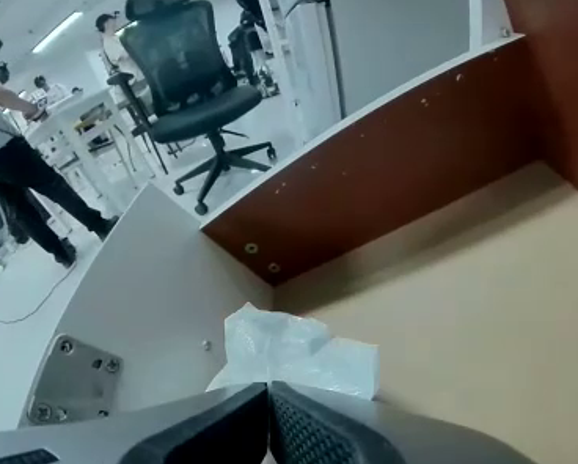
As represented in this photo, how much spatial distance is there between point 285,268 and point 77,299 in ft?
0.536

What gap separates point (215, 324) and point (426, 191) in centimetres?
18.5

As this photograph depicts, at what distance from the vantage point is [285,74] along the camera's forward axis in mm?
871

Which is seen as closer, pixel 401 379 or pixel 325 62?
pixel 401 379

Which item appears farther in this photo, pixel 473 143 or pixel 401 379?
pixel 473 143

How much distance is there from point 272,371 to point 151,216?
134 mm

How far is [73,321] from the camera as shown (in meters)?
0.083

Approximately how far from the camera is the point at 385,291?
6.34 inches

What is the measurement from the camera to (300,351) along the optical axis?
113mm

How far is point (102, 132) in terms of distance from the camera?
136.1 cm

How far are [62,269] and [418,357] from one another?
189.2 cm

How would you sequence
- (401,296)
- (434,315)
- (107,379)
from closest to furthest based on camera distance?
(107,379), (434,315), (401,296)

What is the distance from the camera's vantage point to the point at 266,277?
22.7 cm

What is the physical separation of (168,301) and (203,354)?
0.043 meters

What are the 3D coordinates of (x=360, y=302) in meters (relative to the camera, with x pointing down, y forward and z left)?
(0.052, 0.168, -0.054)

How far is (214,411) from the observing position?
0.223 feet

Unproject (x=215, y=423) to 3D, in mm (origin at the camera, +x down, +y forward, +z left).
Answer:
(62, 60, 24)

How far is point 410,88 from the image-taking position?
12.4 centimetres

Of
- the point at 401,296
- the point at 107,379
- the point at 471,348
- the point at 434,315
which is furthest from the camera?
the point at 401,296

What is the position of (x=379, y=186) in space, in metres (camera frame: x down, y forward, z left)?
(-0.033, 0.165, -0.064)

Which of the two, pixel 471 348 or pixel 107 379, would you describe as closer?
pixel 107 379

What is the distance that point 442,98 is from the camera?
0.125 meters

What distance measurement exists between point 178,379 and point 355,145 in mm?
181
